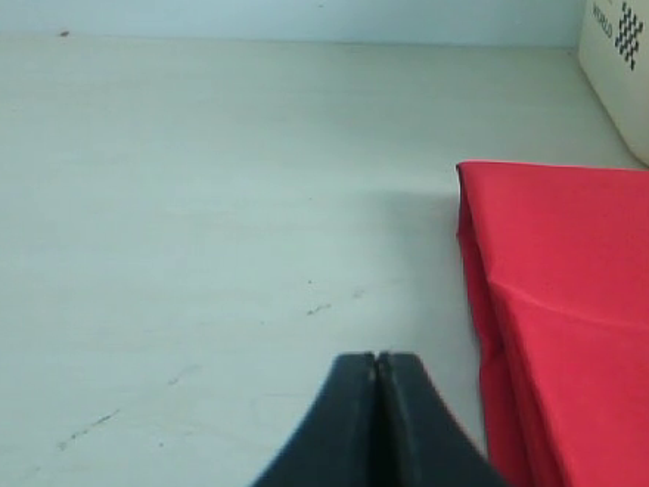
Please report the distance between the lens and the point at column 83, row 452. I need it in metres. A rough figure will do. Roughly 0.31 metres.
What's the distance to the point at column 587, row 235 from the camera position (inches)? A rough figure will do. Roughly 14 inches.
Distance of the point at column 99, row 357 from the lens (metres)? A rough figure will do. Roughly 0.35 metres.
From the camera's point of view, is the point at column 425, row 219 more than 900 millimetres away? No.
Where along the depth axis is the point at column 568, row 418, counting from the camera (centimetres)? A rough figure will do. Roughly 28 centimetres.
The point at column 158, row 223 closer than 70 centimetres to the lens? Yes.
